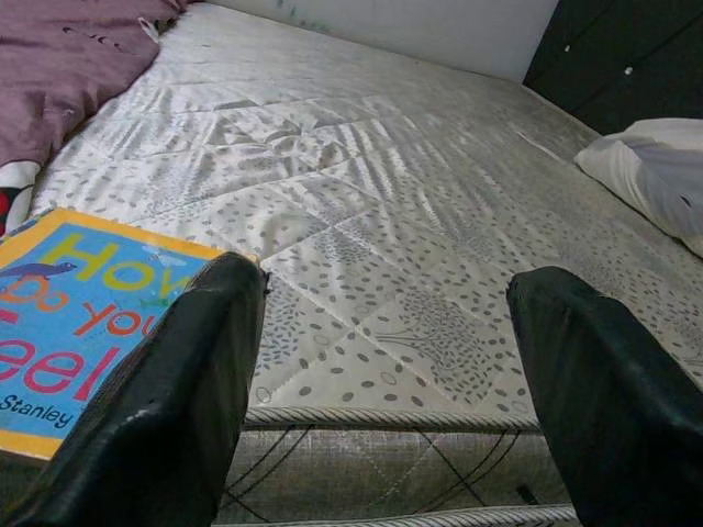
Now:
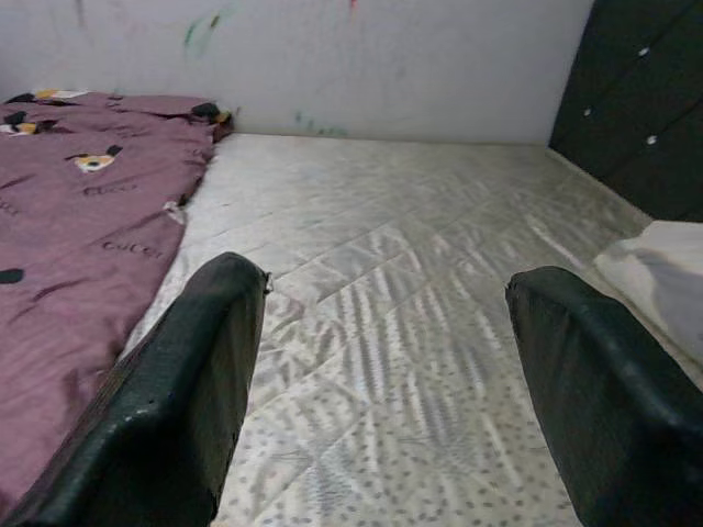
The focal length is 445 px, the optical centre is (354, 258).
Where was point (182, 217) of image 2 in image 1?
[157, 40]
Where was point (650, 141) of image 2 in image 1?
[627, 71]
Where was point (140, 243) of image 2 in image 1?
[109, 38]
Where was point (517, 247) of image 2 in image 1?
[505, 137]
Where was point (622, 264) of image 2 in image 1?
[605, 152]
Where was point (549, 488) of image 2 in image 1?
hidden
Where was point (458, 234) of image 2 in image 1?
[448, 118]
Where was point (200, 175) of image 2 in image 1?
[173, 18]
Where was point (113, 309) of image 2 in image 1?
[83, 73]
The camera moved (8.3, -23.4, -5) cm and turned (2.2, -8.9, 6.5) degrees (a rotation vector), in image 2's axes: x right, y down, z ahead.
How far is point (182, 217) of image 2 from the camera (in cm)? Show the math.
Match in image 1: (157, 40)
Lens distortion: small
With the camera's turn undone = (157, 40) rotated by (-2.2, 8.9, -6.5) degrees = (217, 90)
Shift in y = 90 - 217 = -127 px
Pixels from centre = 90 - 258 = -168 px
Depth = (focal length * move down - pixels from centre * move ahead) / shift = (445 * (-23.4) - (-168) * (-5)) / (-127) = (-10413 - 840) / (-127) = -11253 / (-127) = 88.6 cm
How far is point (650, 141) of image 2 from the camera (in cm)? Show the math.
Match in image 1: (627, 71)
Lens distortion: small
With the camera's turn undone = (627, 71) rotated by (-2.2, 8.9, -6.5) degrees = (701, 35)
Shift in y = 35 - 141 = -106 px
Pixels from centre = 35 - 258 = -223 px
Depth = (focal length * move down - pixels from centre * move ahead) / shift = (445 * (-23.4) - (-223) * (-5)) / (-106) = (-10413 - 1115) / (-106) = -11528 / (-106) = 108.8 cm
